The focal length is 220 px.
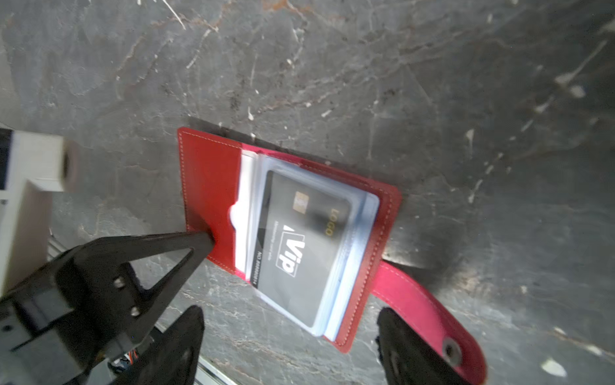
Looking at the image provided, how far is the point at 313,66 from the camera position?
0.121 m

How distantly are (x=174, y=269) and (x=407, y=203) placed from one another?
17.0cm

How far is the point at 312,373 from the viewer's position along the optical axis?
0.566 feet

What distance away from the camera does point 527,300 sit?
107 mm

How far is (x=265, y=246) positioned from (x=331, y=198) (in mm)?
58

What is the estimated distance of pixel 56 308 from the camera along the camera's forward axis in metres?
0.098

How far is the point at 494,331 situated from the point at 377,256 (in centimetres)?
6.2

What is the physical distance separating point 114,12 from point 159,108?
0.088 meters

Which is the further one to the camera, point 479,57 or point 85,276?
point 85,276

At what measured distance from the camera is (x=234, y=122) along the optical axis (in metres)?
0.151

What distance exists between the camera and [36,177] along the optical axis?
11.1 cm

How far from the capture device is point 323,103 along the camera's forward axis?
124 mm

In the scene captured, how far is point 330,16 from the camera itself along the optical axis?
11.3 centimetres

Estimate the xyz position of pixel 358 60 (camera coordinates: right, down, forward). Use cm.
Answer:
(2.5, -6.2, 11.2)

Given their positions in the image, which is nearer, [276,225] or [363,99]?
[363,99]

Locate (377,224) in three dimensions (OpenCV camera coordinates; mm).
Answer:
(36, 15, 117)

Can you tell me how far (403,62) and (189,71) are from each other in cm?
14.5

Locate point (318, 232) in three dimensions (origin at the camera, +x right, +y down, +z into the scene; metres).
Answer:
(0.006, 0.021, 0.128)

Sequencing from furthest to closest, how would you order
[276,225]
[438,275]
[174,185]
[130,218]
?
[130,218]
[174,185]
[276,225]
[438,275]

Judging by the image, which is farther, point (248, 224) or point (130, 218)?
point (130, 218)

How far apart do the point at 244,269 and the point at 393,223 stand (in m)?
0.117

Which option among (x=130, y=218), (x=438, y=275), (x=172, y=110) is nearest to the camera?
(x=438, y=275)

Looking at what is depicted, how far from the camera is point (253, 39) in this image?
132mm
